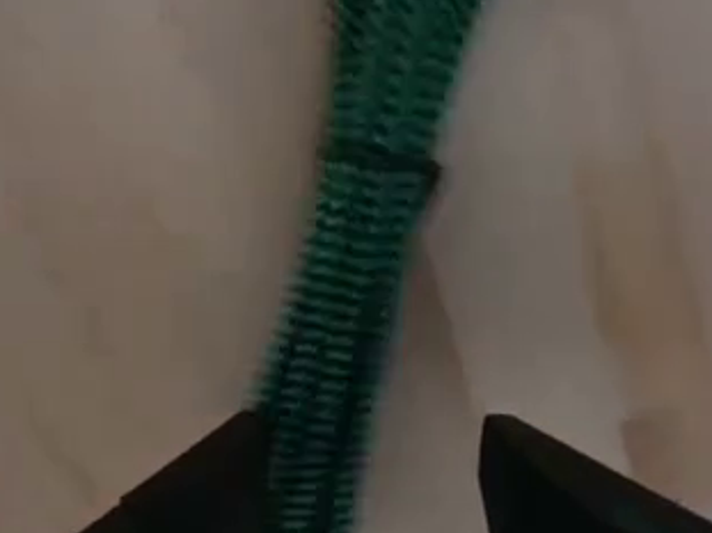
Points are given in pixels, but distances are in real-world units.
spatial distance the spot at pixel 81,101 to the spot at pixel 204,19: 2.1 centimetres
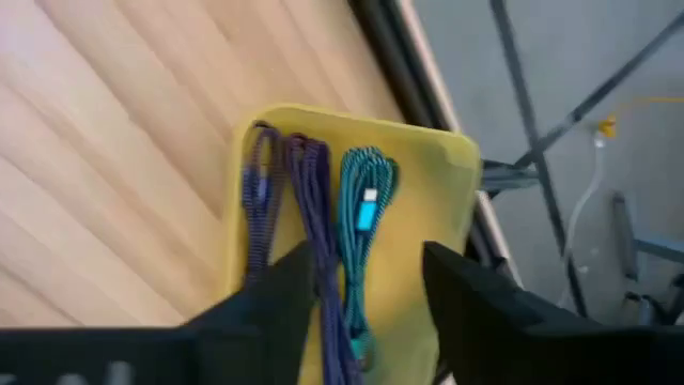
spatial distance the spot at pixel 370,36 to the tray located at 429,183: 10.3 centimetres
